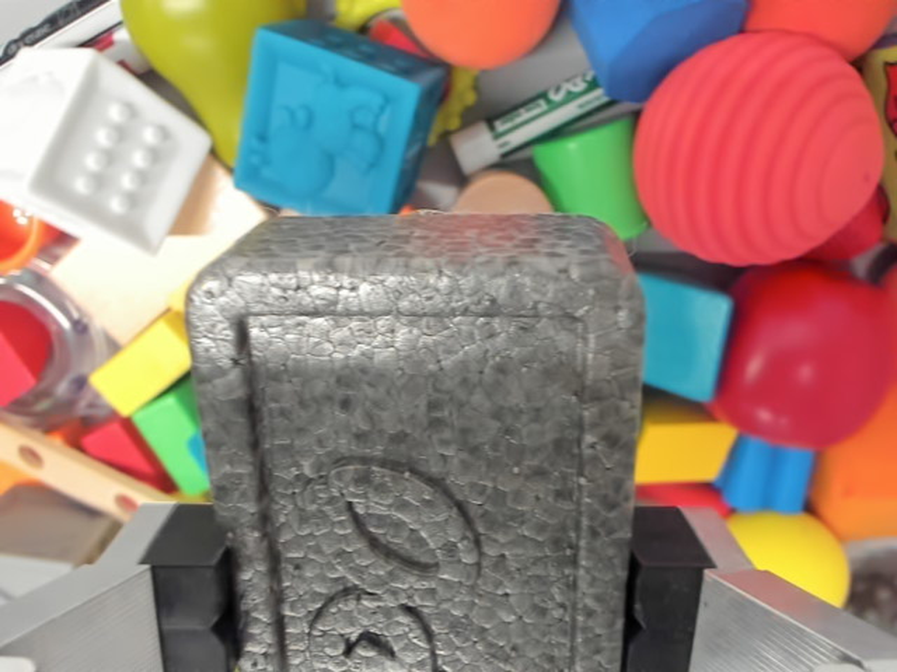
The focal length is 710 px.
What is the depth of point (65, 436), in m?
0.342
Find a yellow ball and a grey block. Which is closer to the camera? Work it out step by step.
Yellow ball: at (792, 546), depth: about 32.5 cm
Grey block: at (418, 381), depth: about 8.4 cm
Compare the depths: 8.4 < 32.5
Closer: grey block
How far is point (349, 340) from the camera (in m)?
0.083
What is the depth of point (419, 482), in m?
0.089
